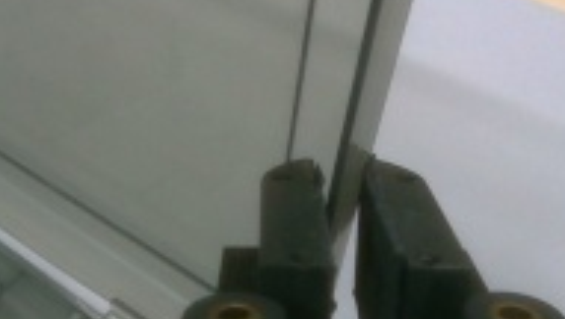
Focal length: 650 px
[request] Can you measure the surface at column 403, row 66 to the surface at column 519, row 149?
[1] 0.04 metres
[2] 0.06 metres
[reply] 2
[request] Which one is more in the foreground, the surface at column 504, row 317 or the surface at column 530, row 152?
[1] the surface at column 504, row 317
[2] the surface at column 530, row 152
[reply] 1
[request] How much distance separates the camera from the surface at column 403, row 66?
[1] 0.25 metres
[2] 0.37 metres
[reply] 1
[request] Does the surface at column 315, row 293 appear closer to the camera than the surface at column 501, row 131 in this picture?
[1] Yes
[2] No
[reply] 1
[request] What is the distance between the camera and the surface at column 519, row 149?
[1] 0.23 metres
[2] 0.56 metres
[3] 0.36 metres
[reply] 1
[request] What is the distance between the camera and the surface at column 412, row 273?
[1] 0.05 metres
[2] 0.08 metres
[reply] 2
